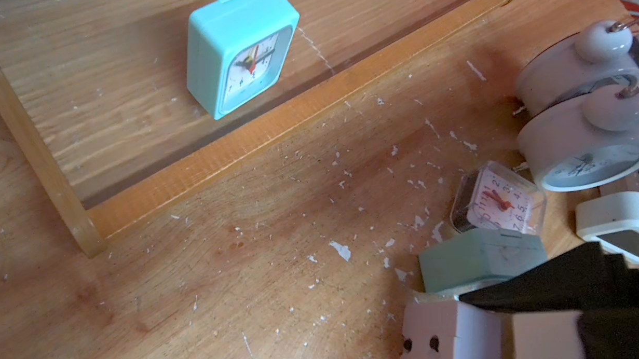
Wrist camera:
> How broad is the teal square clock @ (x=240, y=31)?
0.073 m
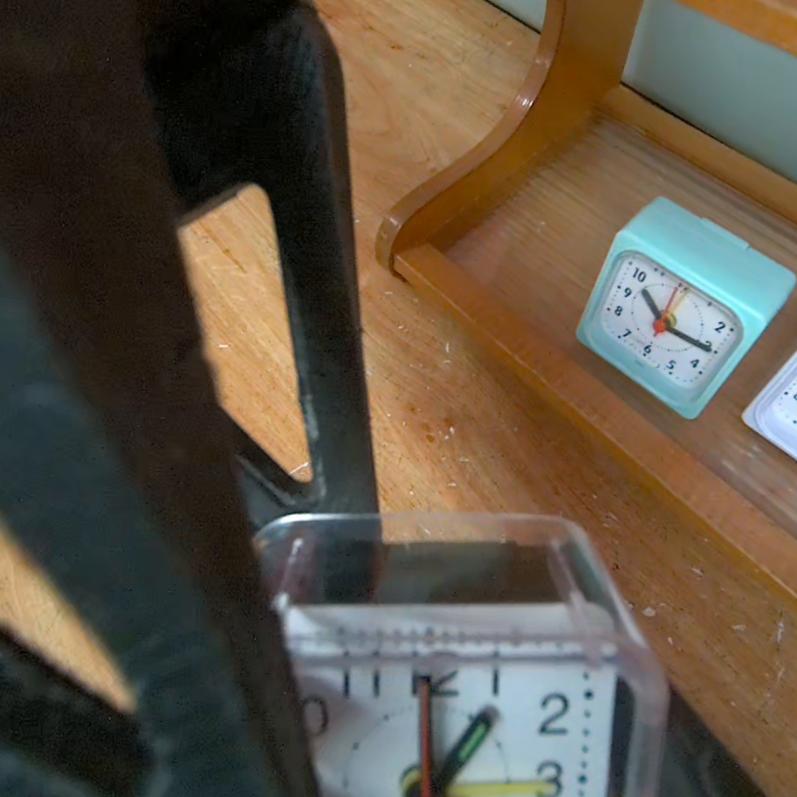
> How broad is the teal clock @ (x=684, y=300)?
0.059 m
